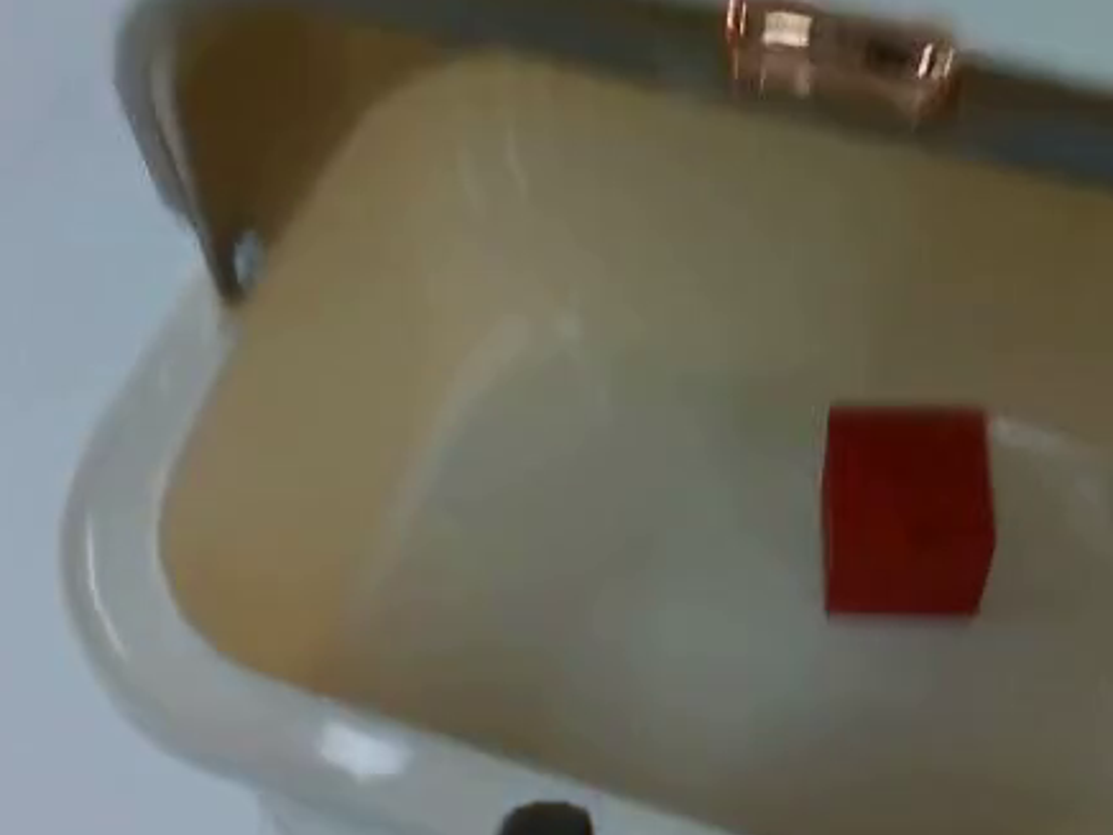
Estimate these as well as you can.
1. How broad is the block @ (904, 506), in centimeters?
It's about 5.0 cm across.
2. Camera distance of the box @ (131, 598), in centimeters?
Roughly 37.6 cm from the viewpoint.
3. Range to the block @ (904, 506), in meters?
The camera is 0.469 m from the block @ (904, 506).
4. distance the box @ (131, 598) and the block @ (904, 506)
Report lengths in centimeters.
About 22.2 cm, straight-line.
